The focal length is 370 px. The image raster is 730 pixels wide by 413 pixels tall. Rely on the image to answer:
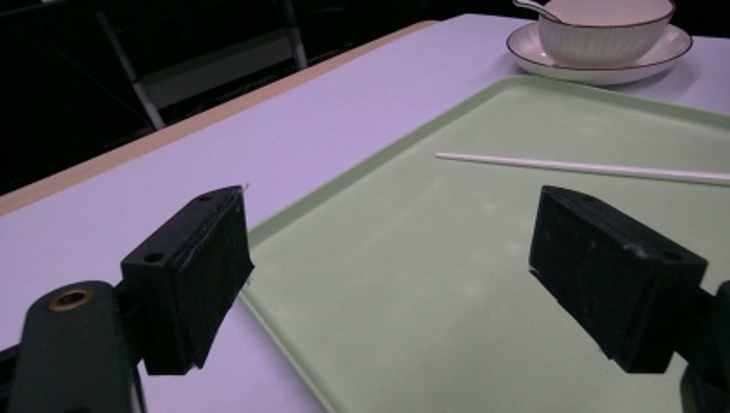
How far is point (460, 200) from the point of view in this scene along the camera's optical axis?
11.25 inches

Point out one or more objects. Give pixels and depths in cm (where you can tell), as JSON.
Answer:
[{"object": "bowl", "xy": [608, 26]}, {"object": "tray", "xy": [414, 284], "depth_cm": 23.1}]

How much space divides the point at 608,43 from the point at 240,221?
0.40 metres

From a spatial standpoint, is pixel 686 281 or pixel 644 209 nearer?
pixel 686 281

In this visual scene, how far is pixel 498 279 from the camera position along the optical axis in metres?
0.23

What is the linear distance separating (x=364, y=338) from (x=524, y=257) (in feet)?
0.37

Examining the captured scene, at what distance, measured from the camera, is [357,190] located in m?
0.31

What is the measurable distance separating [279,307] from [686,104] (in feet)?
1.34

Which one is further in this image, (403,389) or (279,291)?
(279,291)

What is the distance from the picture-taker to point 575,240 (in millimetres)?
90

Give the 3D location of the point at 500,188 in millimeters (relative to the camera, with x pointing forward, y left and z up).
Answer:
(290, -107, 14)

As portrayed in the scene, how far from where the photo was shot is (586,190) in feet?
0.90

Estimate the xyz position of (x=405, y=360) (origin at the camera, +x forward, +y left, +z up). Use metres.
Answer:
(0.195, -0.022, -0.081)

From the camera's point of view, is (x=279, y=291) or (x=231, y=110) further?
(x=231, y=110)

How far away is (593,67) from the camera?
1.222ft

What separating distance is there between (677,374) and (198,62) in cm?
155.3

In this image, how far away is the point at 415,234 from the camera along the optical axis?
0.864ft

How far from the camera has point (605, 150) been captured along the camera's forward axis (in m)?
0.31
